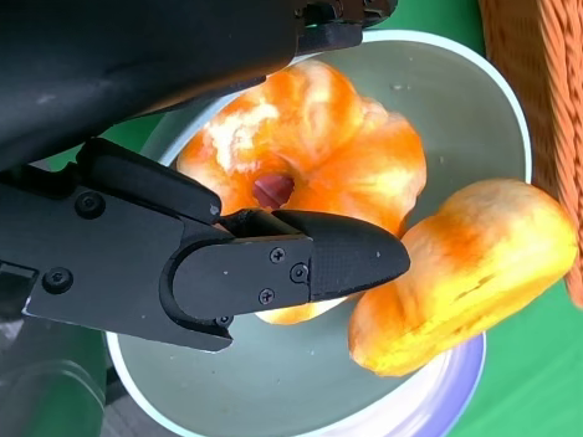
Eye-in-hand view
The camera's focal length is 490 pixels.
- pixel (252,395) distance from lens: 0.237 m
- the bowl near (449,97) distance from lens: 0.210 m
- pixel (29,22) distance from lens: 0.064 m
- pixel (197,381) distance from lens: 0.220 m
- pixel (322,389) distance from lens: 0.249 m
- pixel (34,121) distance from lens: 0.068 m
